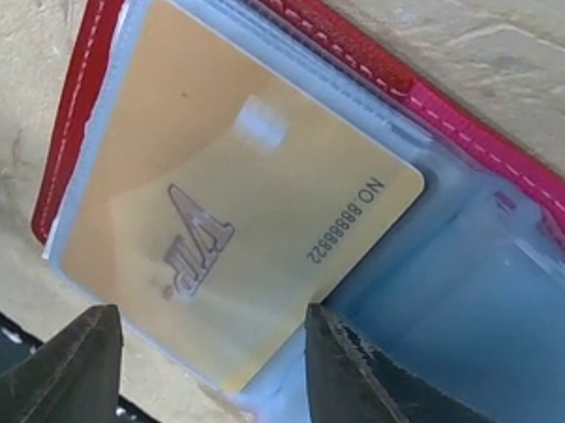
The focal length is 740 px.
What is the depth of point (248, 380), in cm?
17.1
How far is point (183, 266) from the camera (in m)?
0.160
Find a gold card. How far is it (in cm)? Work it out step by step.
Pixel: (235, 198)
Endpoints: (104, 131), (331, 288)
Size in pixels = √((331 - 104)² + (288 - 131)²) = 276 px
Real size ≈ 5.5 cm
Depth = focal length × real size / size in pixels = 740 × 5.5 / 276 = 14.7 cm
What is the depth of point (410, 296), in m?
0.132
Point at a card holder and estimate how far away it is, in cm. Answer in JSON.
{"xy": [503, 292], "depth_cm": 12.1}
